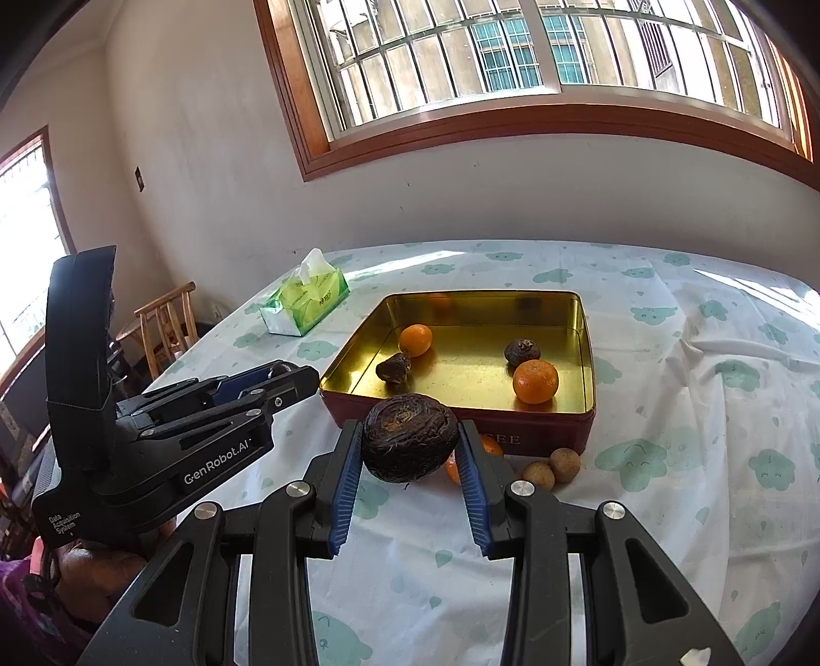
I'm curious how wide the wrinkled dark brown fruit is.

approx. 3.5 cm

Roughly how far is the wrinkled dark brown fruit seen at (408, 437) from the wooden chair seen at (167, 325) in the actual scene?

approx. 146.1 cm

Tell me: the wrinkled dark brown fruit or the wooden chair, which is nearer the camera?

the wrinkled dark brown fruit

